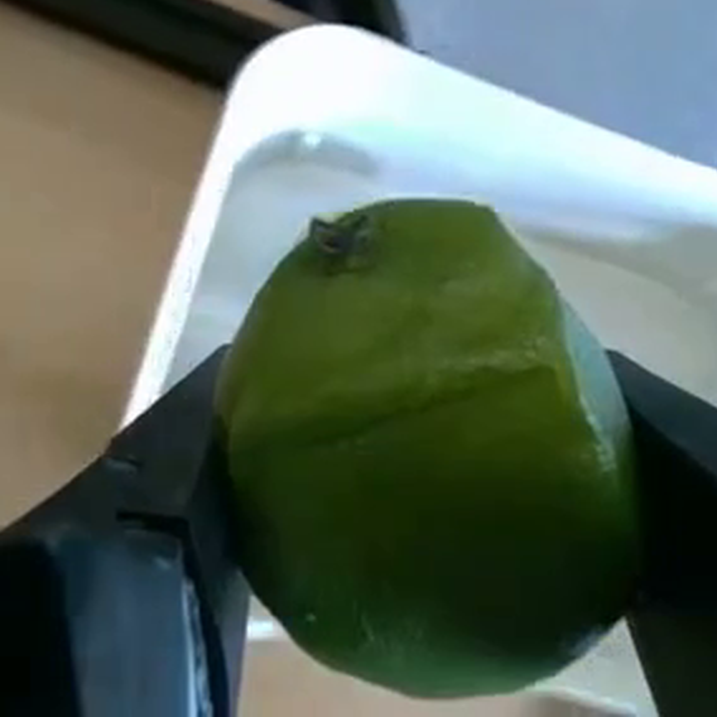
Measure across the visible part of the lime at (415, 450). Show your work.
True size ≈ 3.8 cm
Edges: (234, 478), (628, 419)
Size in the image = sqrt((628 - 234)^2 + (478 - 419)^2) = 398 px
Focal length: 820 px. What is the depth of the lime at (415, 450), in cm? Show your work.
Distance = focal length * true size / size in the image = 820 * 3.8 / 398 = 7.8 cm
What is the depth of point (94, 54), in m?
0.255
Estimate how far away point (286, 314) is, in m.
0.083
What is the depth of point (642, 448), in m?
0.085
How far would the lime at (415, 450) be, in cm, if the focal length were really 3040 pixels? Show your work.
Distance = focal length * true size / size in the image = 3040 * 3.8 / 398 = 29.0 cm
